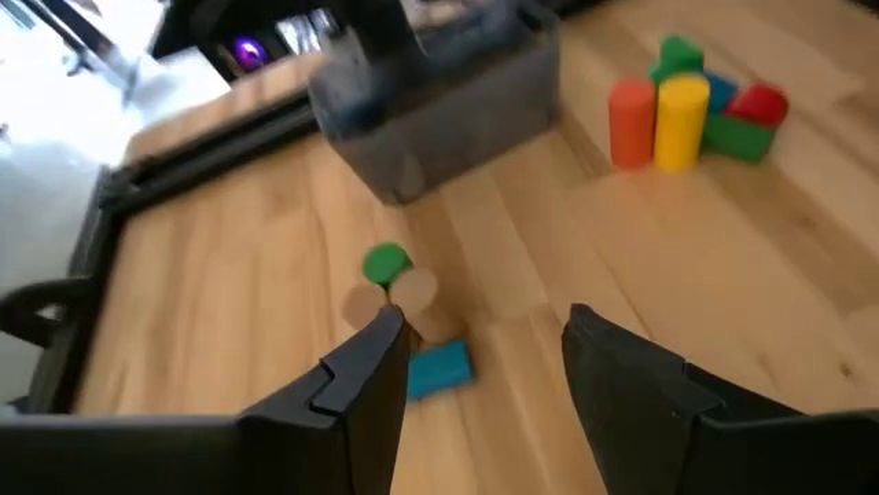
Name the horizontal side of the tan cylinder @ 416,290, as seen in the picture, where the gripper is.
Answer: right
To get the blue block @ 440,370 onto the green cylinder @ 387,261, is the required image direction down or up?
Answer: up
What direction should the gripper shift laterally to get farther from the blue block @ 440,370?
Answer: right
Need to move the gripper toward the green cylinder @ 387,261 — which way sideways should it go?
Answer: left
